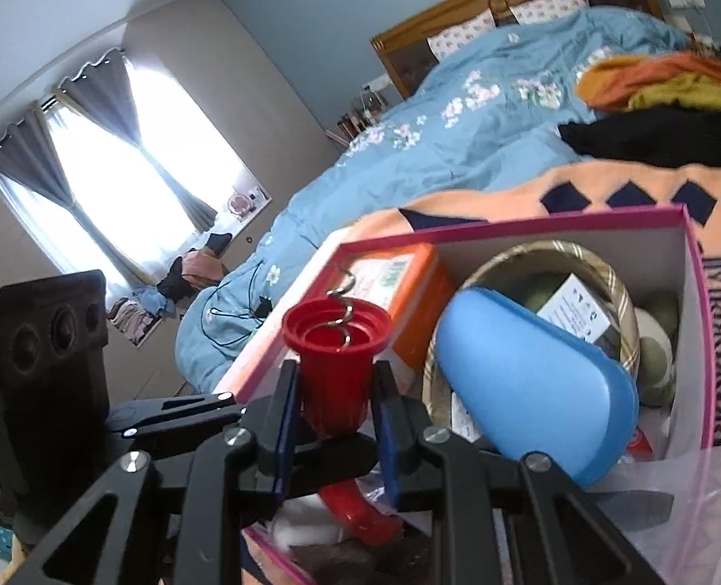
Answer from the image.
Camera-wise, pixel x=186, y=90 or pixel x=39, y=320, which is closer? pixel x=39, y=320
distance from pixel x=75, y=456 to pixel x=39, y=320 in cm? approximately 6 cm
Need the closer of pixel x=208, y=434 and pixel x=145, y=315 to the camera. pixel x=208, y=434
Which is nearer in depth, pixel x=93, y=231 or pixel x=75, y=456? pixel x=75, y=456
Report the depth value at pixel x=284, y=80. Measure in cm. approximately 244 cm
